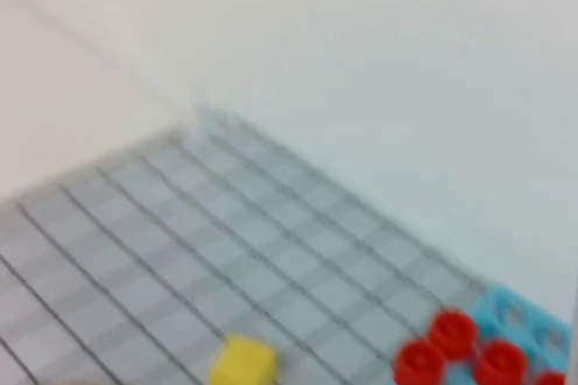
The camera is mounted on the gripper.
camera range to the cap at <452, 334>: 17.1 in
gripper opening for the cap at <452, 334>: 1.1 in
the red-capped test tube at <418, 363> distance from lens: 16.0 in
